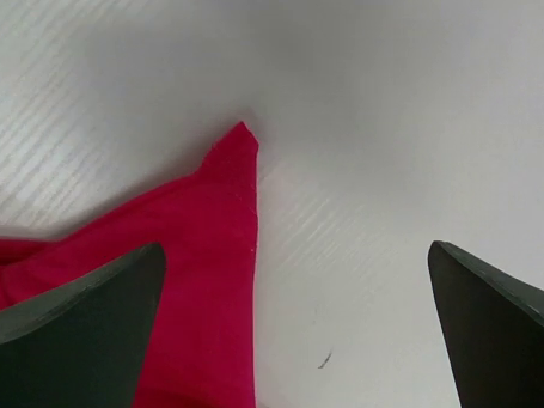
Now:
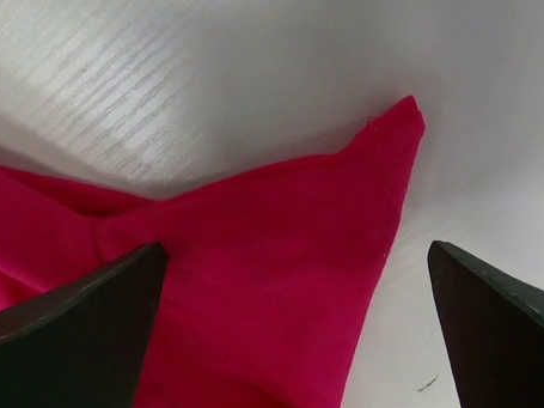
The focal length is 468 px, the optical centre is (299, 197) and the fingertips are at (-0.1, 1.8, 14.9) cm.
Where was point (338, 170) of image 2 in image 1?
[195, 188]
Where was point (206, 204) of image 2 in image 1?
[94, 234]
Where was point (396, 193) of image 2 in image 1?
[248, 199]
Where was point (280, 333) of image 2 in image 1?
[180, 333]
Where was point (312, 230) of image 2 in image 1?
[186, 240]
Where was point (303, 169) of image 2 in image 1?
[167, 192]
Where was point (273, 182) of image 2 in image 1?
[146, 206]
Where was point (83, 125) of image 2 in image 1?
out of view
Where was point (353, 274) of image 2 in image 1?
[232, 273]
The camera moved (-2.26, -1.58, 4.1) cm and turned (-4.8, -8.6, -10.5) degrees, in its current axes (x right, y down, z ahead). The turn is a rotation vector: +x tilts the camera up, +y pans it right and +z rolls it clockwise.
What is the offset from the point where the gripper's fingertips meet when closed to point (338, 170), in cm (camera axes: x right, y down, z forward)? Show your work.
Match in image 1: (195, 188)
Lens distortion: small
Without the rotation = (195, 188) rotated by (4.8, 8.6, 10.5) degrees = (273, 137)
Parallax in x = 273 - 338 = -65 px
Pixels from centre = 273 - 299 = -26 px
Depth = (focal length * move right - pixels from centre * move ahead) / parallax = (468 * (-2.26) - (-26) * 4.1) / (-65) = (-1057.68 - (-106.6)) / (-65) = -951.08 / (-65) = 14.6 cm
Right of the camera = (x - centre x) * depth / focal length = (338 - 299) * 14.6 / 468 = 1.2 cm
Down from the camera = (y - centre y) * depth / focal length = (170 - 197) * 14.6 / 468 = -0.8 cm
Offset = (right, down, depth) - fingertips = (1.2, -0.8, 14.6) - (-0.1, 1.8, 14.9) = (1.3, -2.6, -0.3) cm
Would closing now pinch that exact spot? no
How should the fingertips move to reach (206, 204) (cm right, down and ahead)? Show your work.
Match in image 1: (94, 234)
Lens distortion: small
Without the rotation = (94, 234) rotated by (4.8, 8.6, 10.5) degrees = (173, 164)
Parallax in y = 164 - 204 = -40 px
Pixels from centre = 164 - 197 = -33 px
Depth = (focal length * move down - pixels from centre * move ahead) / parallax = (468 * (-1.58) - (-33) * 4.1) / (-40) = (-739.44 - (-135.3)) / (-40) = -604.14 / (-40) = 15.1 cm
Right of the camera = (x - centre x) * depth / focal length = (206 - 299) * 15.1 / 468 = -3.0 cm
Down from the camera = (y - centre y) * depth / focal length = (204 - 197) * 15.1 / 468 = 0.2 cm
Offset = (right, down, depth) - fingertips = (-3.0, 0.2, 15.1) - (-0.1, 1.8, 14.9) = (-2.9, -1.6, 0.2) cm
Would closing now pinch that exact spot? maybe
